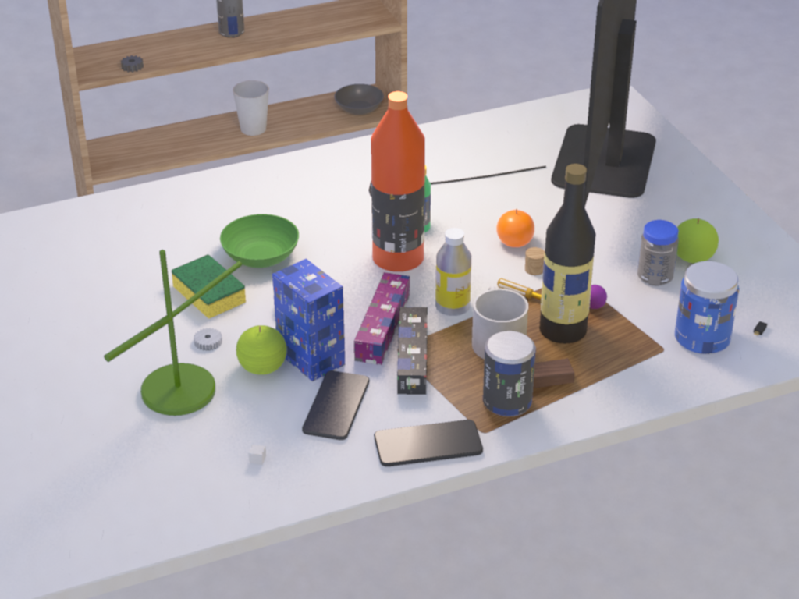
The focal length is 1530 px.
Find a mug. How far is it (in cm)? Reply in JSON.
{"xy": [497, 316], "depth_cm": 242.8}
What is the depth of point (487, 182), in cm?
278.3
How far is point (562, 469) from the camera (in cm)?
317.2
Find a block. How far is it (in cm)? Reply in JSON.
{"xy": [553, 373], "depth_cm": 232.5}
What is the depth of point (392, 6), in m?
3.66
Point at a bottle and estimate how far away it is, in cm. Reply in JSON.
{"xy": [568, 265], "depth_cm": 232.3}
